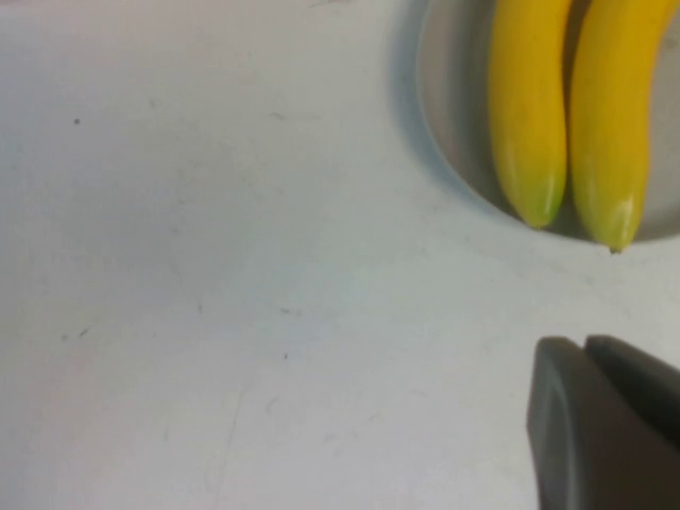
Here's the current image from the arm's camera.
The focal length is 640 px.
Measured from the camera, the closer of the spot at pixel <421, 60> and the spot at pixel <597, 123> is the spot at pixel <597, 123>.
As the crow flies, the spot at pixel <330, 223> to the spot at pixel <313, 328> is 5.8 cm.
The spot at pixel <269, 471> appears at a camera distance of 33.5 cm.
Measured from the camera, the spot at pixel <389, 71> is 34.9 cm away.
